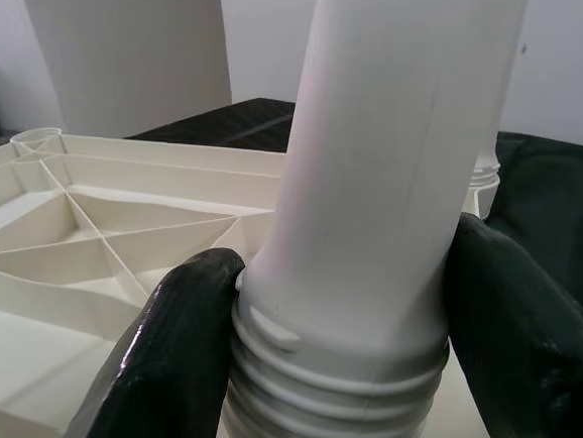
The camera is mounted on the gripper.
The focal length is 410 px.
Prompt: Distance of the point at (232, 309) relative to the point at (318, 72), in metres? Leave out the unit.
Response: 0.047

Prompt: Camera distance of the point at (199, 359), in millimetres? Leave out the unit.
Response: 64

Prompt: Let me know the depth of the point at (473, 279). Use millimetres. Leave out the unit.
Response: 71

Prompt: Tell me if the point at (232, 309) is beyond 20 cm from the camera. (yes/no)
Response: no

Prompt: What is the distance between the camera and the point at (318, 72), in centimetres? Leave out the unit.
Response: 6.9

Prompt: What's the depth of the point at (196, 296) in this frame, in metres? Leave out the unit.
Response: 0.071

